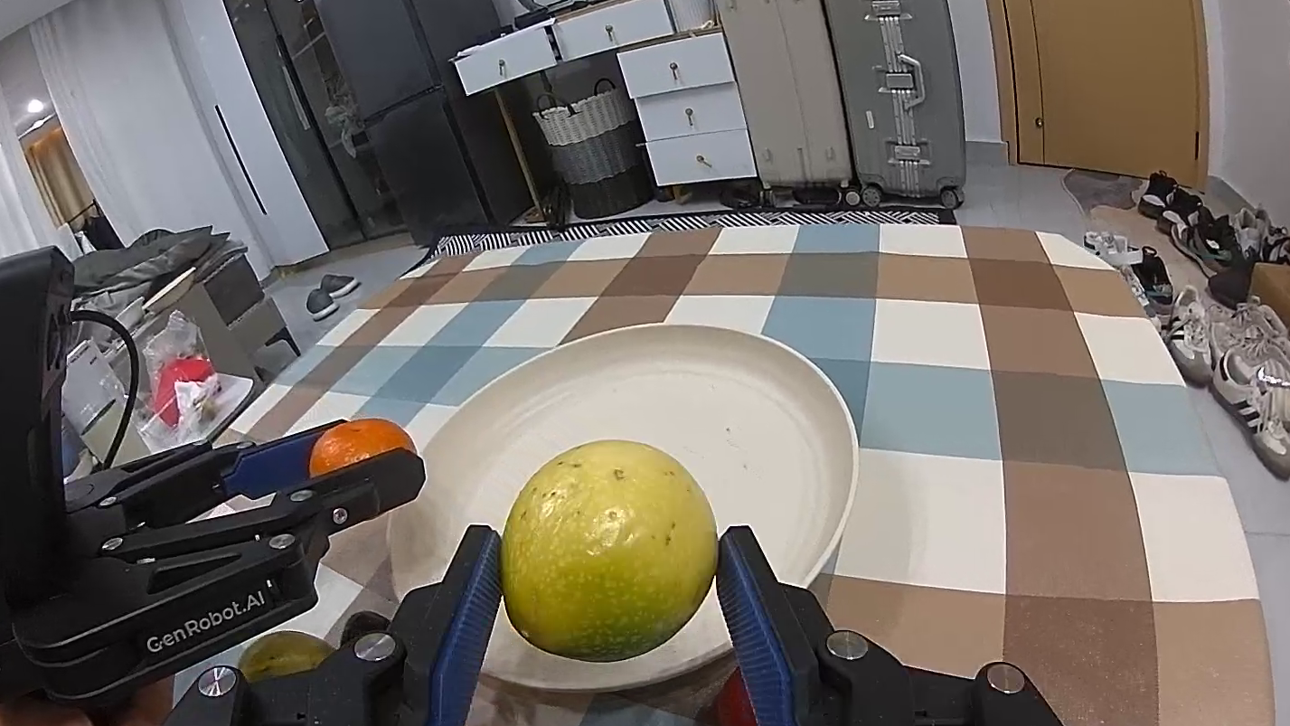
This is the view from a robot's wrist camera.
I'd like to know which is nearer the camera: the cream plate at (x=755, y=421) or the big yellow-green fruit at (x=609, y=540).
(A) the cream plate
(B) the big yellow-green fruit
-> B
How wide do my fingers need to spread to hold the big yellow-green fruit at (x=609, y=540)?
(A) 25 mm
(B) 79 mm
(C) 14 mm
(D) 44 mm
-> D
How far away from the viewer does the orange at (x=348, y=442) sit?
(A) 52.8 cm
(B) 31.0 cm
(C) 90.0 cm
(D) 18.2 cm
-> D
